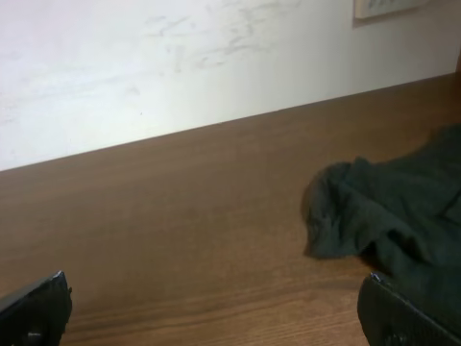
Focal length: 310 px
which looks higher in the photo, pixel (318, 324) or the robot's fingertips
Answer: the robot's fingertips
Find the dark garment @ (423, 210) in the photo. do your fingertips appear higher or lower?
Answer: lower
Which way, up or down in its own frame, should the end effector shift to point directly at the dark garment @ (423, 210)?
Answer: down
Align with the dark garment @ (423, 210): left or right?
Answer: right
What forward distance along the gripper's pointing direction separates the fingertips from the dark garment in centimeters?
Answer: about 21.0 centimeters
